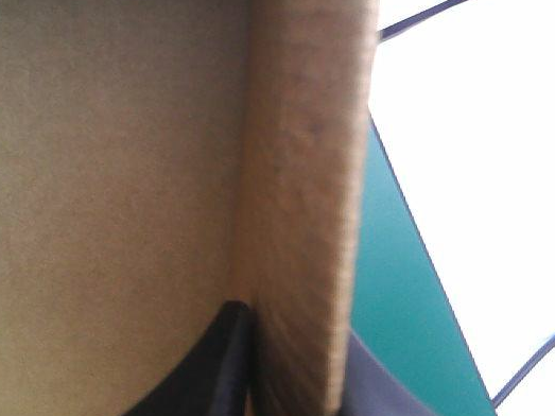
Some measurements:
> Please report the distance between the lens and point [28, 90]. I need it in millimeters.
146 mm
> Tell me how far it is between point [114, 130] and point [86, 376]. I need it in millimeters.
83 mm
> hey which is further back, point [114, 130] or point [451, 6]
Point [451, 6]
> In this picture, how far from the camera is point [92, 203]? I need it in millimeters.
157 mm
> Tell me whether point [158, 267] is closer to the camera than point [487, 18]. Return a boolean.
True
